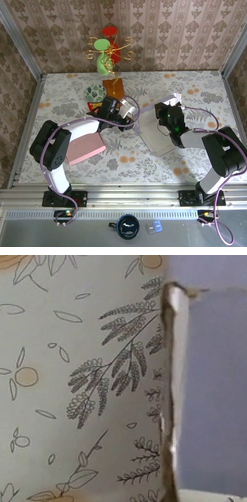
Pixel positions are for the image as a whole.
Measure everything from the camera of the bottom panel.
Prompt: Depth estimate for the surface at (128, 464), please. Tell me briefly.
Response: The surface at (128, 464) lies at roughly 17.8cm from the camera.

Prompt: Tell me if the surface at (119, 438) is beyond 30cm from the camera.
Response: No

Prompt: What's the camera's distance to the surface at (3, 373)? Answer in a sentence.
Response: The estimated depth of the surface at (3, 373) from the camera is 18.8cm.

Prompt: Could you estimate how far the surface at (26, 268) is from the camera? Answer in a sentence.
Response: From the viewpoint of this photo, the surface at (26, 268) is 21.2cm away.

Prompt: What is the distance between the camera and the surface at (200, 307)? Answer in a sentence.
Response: By my estimate, the surface at (200, 307) is 5.8cm from the camera.

